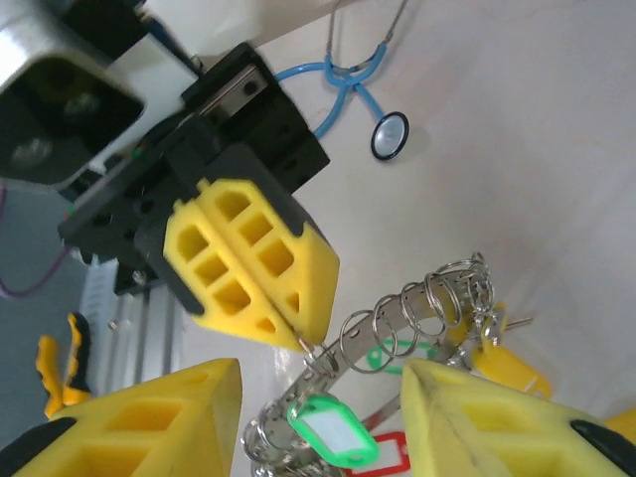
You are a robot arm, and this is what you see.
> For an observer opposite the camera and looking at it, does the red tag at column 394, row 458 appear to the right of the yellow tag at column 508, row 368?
yes
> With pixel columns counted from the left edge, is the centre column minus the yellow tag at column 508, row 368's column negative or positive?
negative
